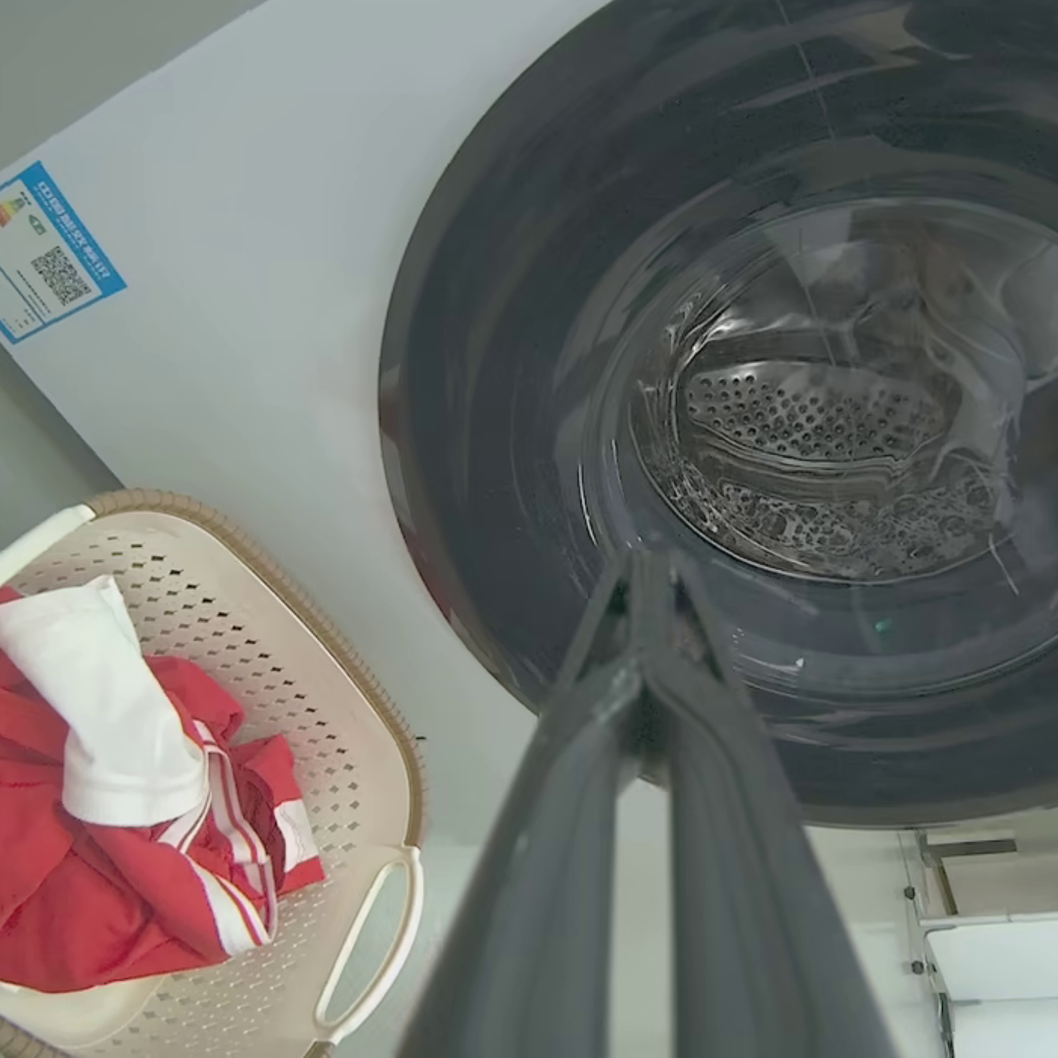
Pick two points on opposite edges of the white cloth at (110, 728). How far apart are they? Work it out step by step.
Actual size ≈ 13.2 cm
Edges: (48, 592), (153, 823)
Size in pixels = sqrt((153 - 48)^2 + (823 - 592)^2) = 254 px
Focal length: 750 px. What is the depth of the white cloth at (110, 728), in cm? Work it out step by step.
Distance from the camera = focal length * actual size / size in pixels = 750 * 13.2 / 254 = 39.0 cm
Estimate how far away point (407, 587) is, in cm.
48.5
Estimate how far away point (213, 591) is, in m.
0.435
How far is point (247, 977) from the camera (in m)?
0.436
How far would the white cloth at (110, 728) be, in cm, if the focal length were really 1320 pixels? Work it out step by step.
Distance from the camera = focal length * actual size / size in pixels = 1320 * 13.2 / 254 = 68.6 cm
